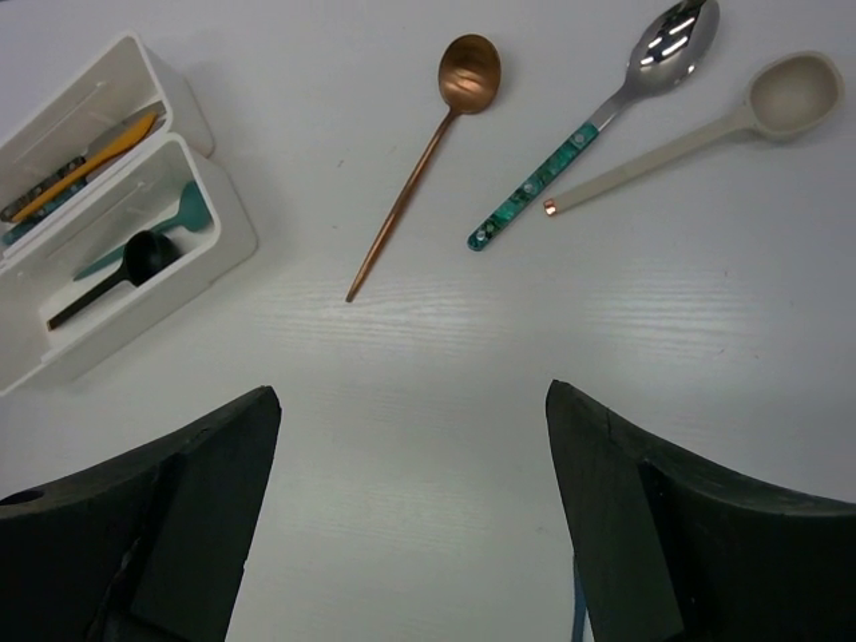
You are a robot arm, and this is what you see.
**In the camera view, which side of the teal-handled utensil at pixel (673, 46), left or right, faces away from the gripper?
[A] right
[B] left**
A

**To drag the teal-handled utensil at pixel (673, 46) away from the copper spoon at pixel (471, 70), should I pull it leftward in the picture?
[A] no
[B] yes**
A

**If the copper spoon at pixel (471, 70) and the black spoon at pixel (150, 253) got mixed up and traded places, where would the black spoon at pixel (150, 253) sit relative to the copper spoon at pixel (471, 70) afterward, right or left?
[A] left
[B] right**
B

**Suppose I mirror this picture across its horizontal axis. Would the black spoon at pixel (150, 253) then appear on the right or left?
[A] right
[B] left**
B

